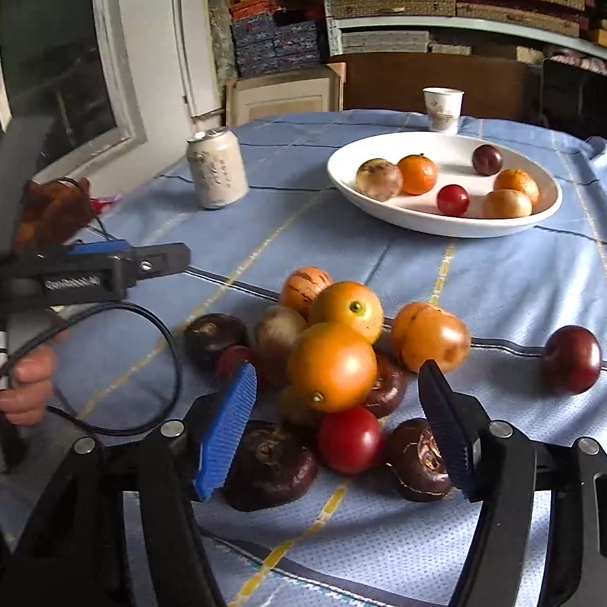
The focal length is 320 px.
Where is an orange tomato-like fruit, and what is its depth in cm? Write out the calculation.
Pixel: (331, 365)
Endpoints: (329, 322), (331, 413)
Size in pixels = √((331 - 329)² + (413 - 322)²) = 91 px
Physical size ≈ 3.7 cm
Distance = focal length · physical size / size in pixels = 320 · 3.7 / 91 = 13.0 cm
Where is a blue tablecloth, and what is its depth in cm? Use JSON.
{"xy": [545, 294], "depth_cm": 21.4}
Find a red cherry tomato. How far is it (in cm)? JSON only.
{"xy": [350, 440], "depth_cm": 12.5}
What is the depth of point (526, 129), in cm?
54.6
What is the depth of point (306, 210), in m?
0.337
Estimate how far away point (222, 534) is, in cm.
10.4
